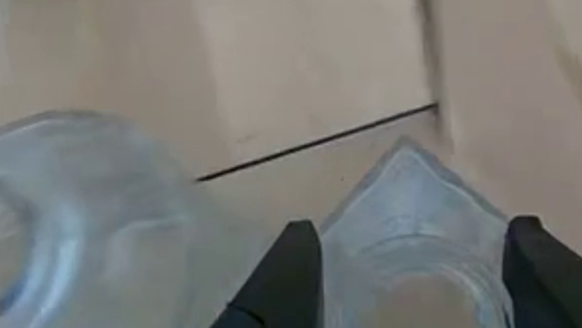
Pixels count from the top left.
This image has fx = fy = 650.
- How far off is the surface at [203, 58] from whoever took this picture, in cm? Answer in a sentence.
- From the lens, the surface at [203, 58] is about 28.8 cm away.
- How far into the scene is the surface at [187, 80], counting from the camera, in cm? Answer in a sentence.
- Seen from the camera, the surface at [187, 80] lies at a depth of 28.8 cm.
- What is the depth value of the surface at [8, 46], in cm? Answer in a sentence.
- The surface at [8, 46] appears at a camera distance of 31.7 cm.
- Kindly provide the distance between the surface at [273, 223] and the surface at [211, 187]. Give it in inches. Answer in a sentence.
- Between the surface at [273, 223] and the surface at [211, 187], the distance is 1.2 in.
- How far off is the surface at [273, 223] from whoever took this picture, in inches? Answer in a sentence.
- The surface at [273, 223] appears at a camera distance of 10.3 in.
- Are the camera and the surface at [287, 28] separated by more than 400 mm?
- No
